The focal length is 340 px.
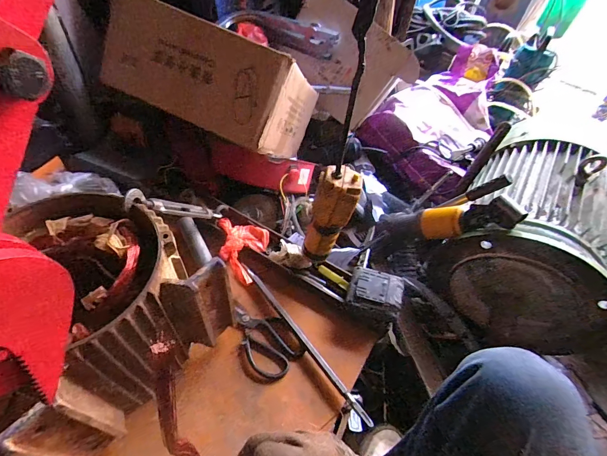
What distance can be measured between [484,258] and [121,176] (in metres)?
0.75

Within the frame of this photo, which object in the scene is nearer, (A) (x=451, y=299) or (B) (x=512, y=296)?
(B) (x=512, y=296)

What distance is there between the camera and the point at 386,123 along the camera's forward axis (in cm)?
97.5

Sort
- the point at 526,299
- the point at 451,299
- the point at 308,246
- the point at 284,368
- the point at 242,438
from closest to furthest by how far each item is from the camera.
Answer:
the point at 242,438, the point at 284,368, the point at 308,246, the point at 526,299, the point at 451,299

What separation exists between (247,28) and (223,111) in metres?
0.37

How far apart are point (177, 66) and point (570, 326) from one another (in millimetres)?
952

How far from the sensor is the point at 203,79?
0.69 metres

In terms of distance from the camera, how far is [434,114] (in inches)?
41.80

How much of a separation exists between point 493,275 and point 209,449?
1.979ft

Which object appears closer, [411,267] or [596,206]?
[596,206]

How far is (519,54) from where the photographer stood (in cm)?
124.9

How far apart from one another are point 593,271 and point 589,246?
0.307 ft

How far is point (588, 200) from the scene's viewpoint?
68.1 centimetres

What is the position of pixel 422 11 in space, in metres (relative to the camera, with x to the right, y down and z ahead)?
(0.496, -0.900, 1.416)

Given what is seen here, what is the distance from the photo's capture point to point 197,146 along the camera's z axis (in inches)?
31.48

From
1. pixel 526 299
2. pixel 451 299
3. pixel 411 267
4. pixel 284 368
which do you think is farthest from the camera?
pixel 411 267

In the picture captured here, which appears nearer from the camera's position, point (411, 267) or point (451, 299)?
point (451, 299)

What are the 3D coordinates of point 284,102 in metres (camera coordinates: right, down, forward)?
(-0.041, -0.263, 0.716)

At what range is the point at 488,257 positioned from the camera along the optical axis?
67.5 centimetres

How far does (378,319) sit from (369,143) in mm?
599

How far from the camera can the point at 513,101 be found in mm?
1268

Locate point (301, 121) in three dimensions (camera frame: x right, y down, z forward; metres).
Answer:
(-0.004, -0.284, 0.905)

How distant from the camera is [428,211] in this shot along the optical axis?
75.9 centimetres
